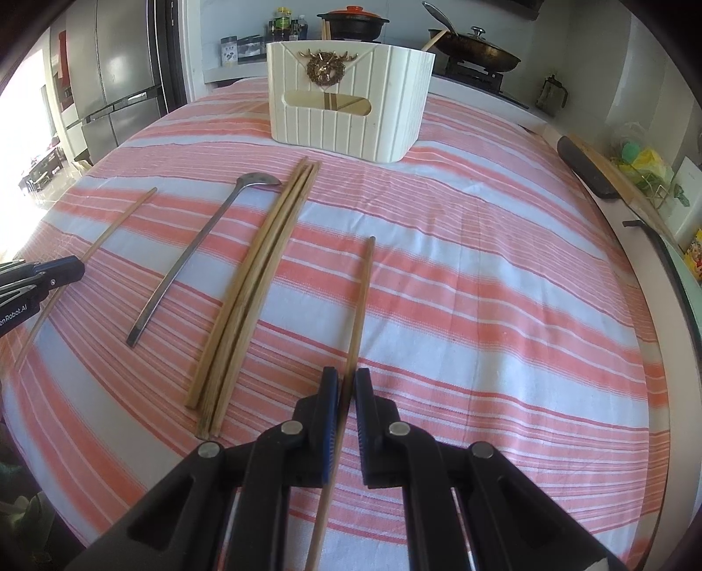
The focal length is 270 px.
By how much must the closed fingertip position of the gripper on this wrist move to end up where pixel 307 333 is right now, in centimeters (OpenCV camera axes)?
(-2.1, -2.1, 0.9)

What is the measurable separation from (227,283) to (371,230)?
0.104m

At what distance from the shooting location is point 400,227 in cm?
19.0

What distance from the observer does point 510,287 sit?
16.6cm

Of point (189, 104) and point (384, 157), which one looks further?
point (189, 104)

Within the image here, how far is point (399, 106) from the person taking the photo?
192mm

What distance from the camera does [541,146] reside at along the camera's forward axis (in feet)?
1.362

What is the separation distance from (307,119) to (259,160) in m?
0.066

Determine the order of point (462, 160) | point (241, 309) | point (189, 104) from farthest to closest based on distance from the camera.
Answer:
point (189, 104) → point (462, 160) → point (241, 309)

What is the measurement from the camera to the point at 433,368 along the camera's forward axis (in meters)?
0.133

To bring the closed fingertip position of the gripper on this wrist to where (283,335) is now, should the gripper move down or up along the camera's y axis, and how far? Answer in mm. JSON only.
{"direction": "up", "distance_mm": 20}

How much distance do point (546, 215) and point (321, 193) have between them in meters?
0.248

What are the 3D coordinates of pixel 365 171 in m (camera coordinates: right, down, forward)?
(0.018, -0.124, 0.230)

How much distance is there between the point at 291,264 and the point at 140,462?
5.75 inches

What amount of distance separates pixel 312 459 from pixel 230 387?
0.068 m

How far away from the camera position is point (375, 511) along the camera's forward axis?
0.091 m

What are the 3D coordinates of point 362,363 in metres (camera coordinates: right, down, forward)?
(0.008, 0.029, 0.132)

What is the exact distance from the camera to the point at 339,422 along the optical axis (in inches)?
4.50

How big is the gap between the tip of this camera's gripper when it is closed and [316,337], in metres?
0.026

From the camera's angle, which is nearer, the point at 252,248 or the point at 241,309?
the point at 241,309

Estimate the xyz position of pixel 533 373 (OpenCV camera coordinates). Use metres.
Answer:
(0.114, 0.042, 0.131)

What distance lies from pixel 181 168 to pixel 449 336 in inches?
12.16

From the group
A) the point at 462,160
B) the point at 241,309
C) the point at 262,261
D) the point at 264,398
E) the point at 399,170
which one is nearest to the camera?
the point at 264,398

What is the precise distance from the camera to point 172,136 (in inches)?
11.40

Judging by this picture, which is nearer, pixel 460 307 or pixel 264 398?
pixel 264 398

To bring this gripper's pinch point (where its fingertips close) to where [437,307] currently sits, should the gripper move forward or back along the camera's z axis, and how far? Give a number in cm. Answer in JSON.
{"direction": "forward", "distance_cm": 2.5}

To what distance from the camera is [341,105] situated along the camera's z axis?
0.206m
